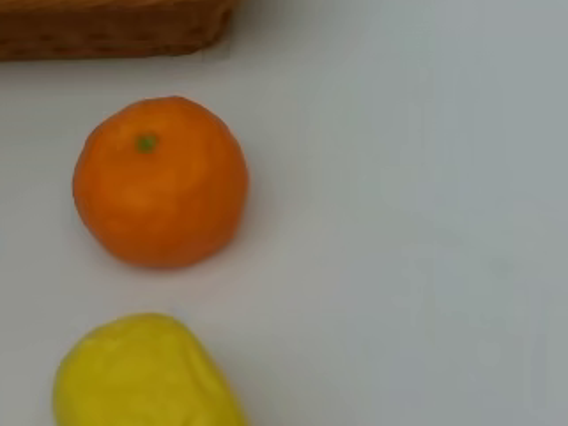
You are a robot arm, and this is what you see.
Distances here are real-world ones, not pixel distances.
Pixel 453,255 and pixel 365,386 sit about 7.2 centimeters from each other.
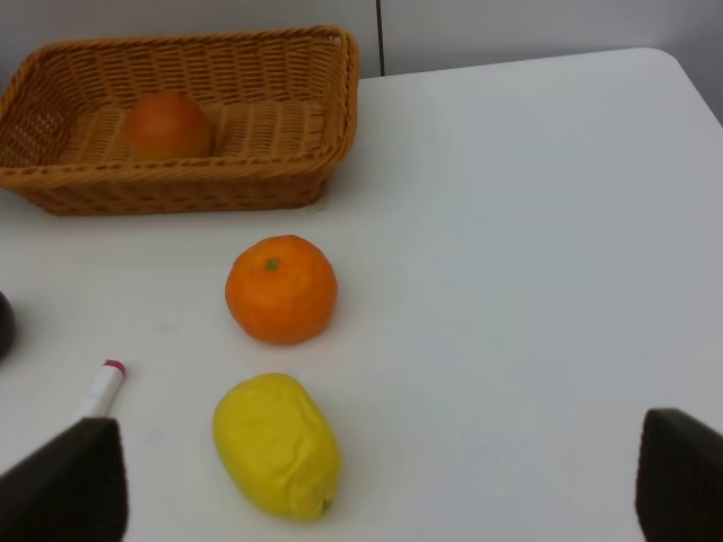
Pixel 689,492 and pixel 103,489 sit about 9.1 centimeters from each other.
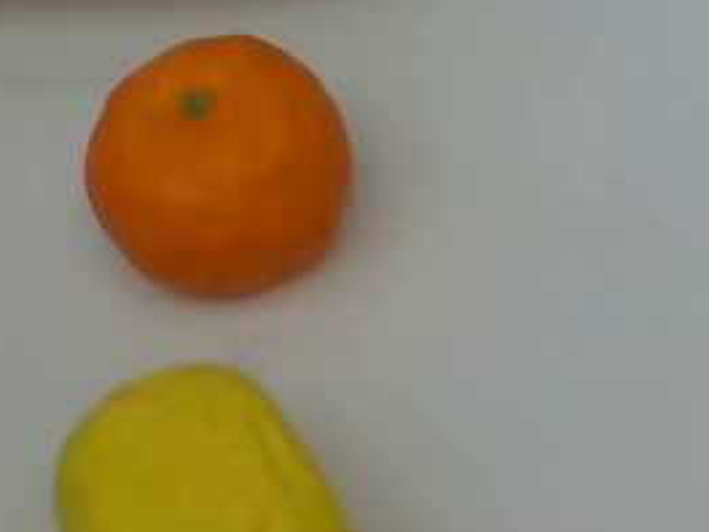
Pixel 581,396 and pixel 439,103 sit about 11.4 centimeters from each other.
